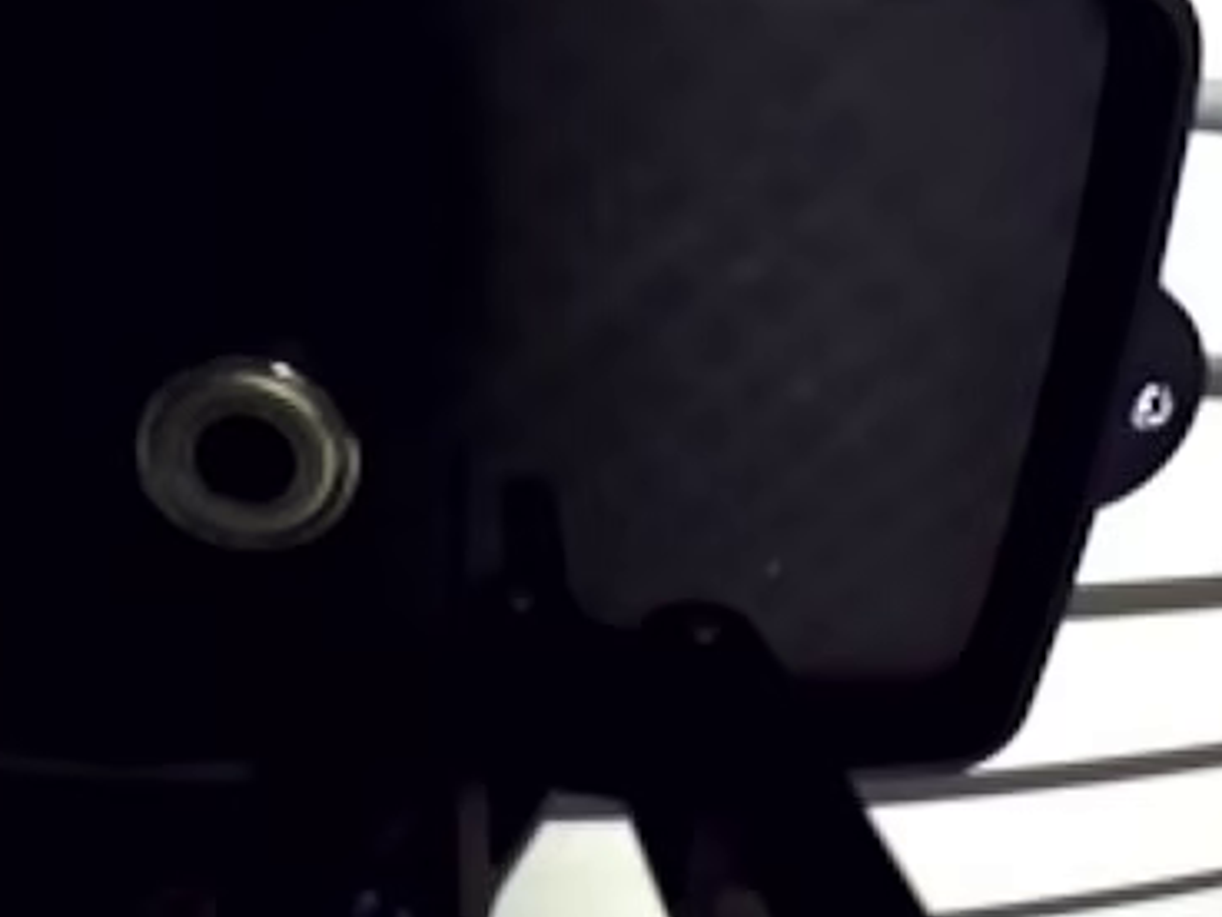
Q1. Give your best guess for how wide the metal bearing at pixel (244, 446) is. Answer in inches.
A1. 1.3 in.

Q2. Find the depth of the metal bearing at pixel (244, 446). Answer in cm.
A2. 19.5 cm.

